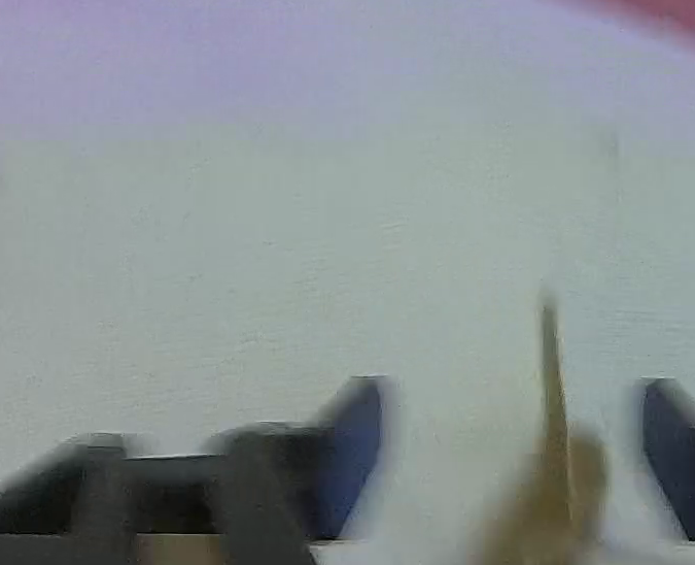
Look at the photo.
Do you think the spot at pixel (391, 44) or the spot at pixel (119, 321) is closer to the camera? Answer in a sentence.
The spot at pixel (119, 321) is closest.
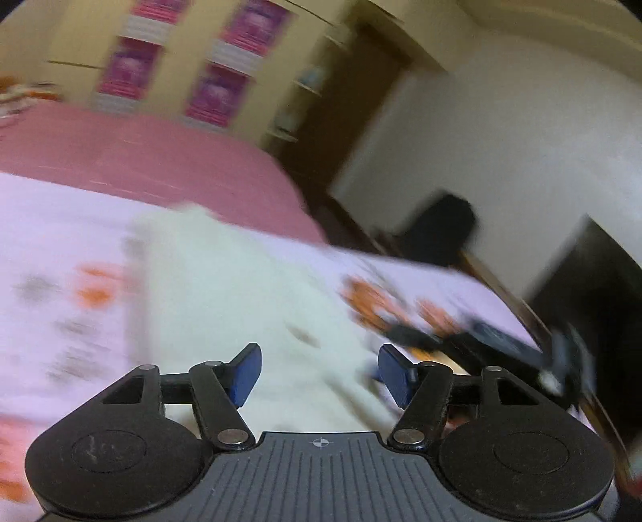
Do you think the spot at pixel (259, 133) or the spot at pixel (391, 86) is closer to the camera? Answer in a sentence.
The spot at pixel (259, 133) is closest.
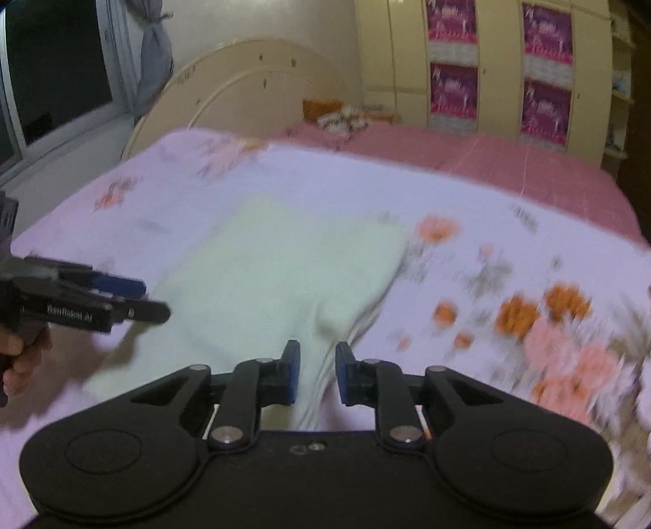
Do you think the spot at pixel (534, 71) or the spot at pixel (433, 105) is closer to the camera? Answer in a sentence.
The spot at pixel (534, 71) is closest.
